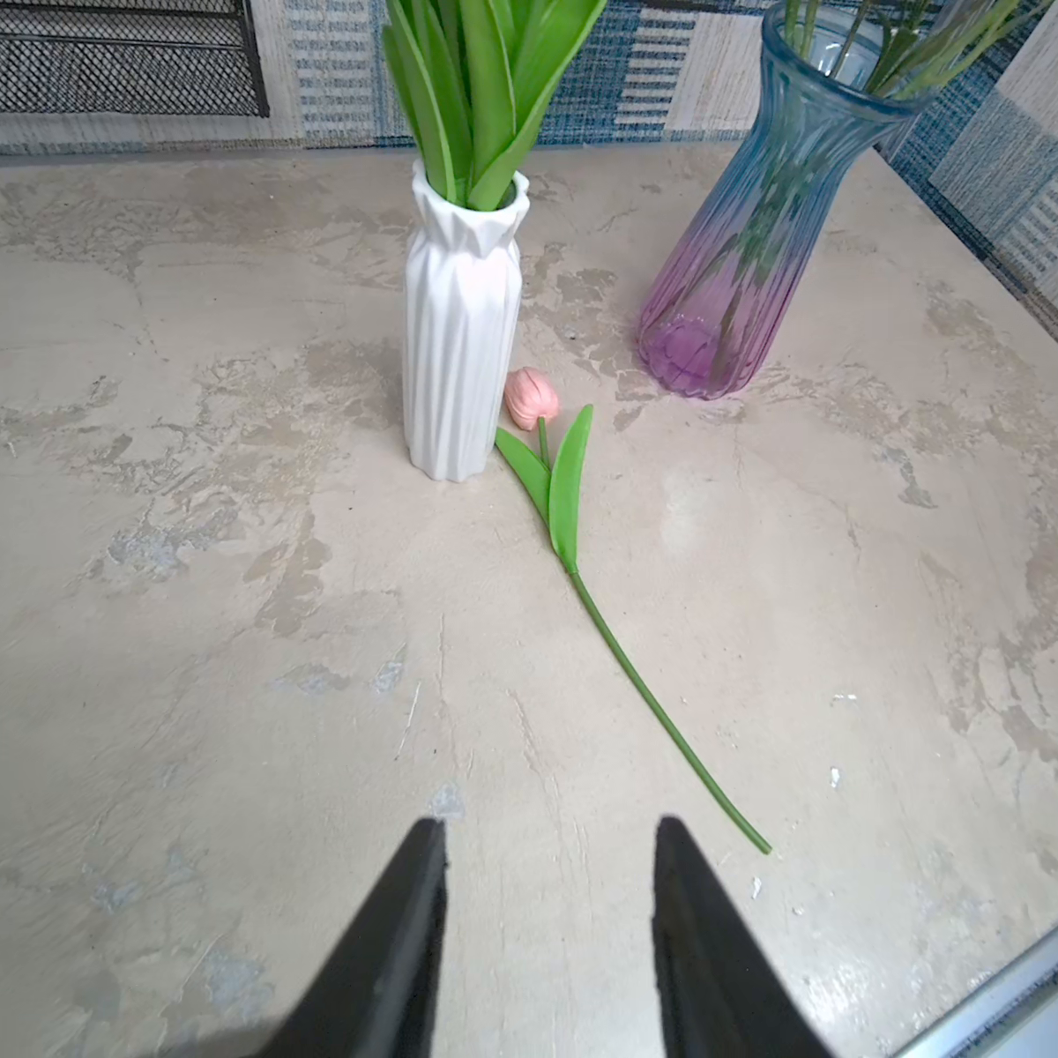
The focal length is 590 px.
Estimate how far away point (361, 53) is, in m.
0.519
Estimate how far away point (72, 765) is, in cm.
28.0
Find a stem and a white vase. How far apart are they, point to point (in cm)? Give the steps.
Stem: pixel (585, 597), depth ≈ 37.1 cm
White vase: pixel (462, 251), depth ≈ 26.4 cm
Offset across the image ≈ 16.9 cm
Depth offset = 37.1 - 26.4 = 10.7 cm
Distance = √(offset across the image² + depth offset²) = √(16.9² + 10.7²) = 20.0 cm
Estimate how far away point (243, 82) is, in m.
0.484
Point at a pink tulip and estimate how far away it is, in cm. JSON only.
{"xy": [532, 402], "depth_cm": 42.2}
